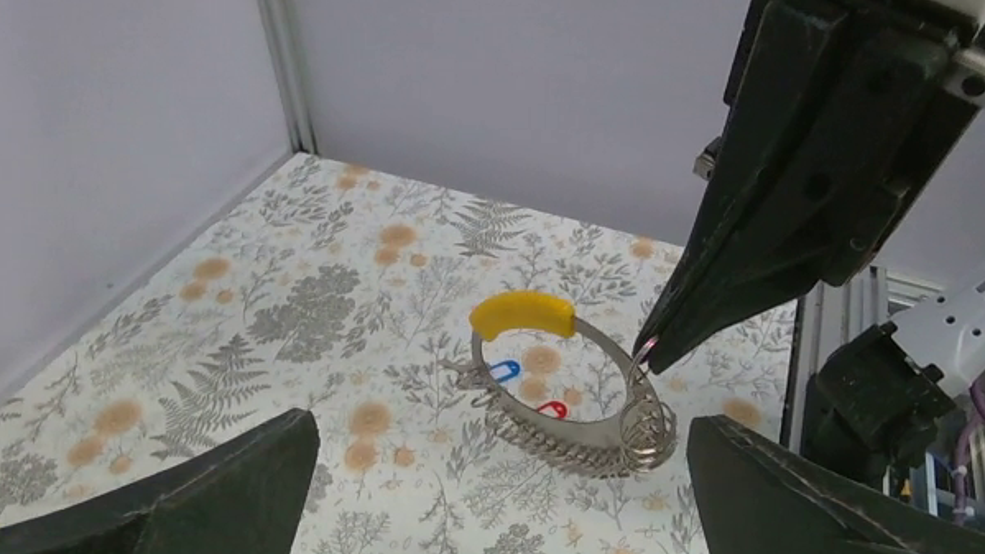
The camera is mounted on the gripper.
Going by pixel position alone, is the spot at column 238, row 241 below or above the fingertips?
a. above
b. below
a
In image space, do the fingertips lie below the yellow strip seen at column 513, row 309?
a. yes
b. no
a
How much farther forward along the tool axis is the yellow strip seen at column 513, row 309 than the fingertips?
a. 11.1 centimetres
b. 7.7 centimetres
a
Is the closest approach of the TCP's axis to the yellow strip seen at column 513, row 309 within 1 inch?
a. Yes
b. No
b
